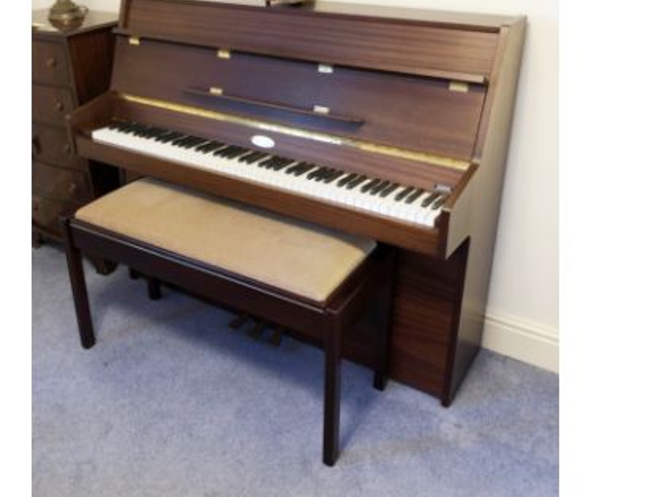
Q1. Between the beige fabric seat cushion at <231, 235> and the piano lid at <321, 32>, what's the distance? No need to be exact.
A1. Approx. 67 cm

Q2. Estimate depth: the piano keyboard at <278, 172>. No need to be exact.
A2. Approx. 256 cm

